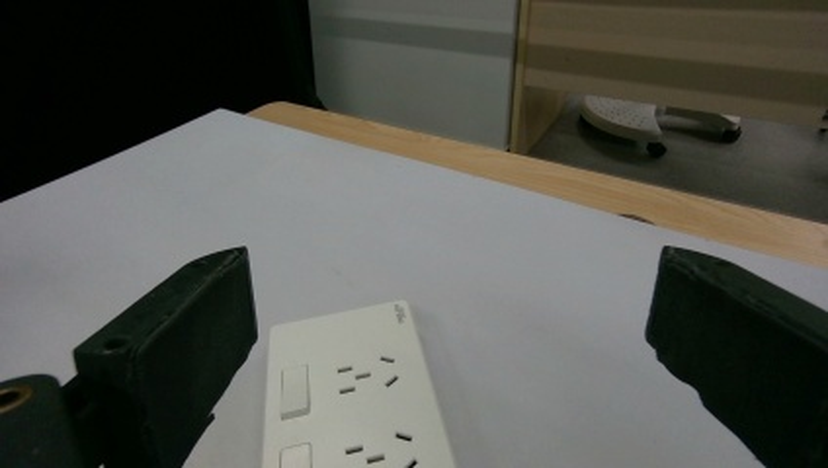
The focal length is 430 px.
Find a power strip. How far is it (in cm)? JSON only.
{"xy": [352, 410], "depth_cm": 20.7}
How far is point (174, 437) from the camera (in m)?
0.07
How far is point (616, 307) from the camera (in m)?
0.28
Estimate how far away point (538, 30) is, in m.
1.28
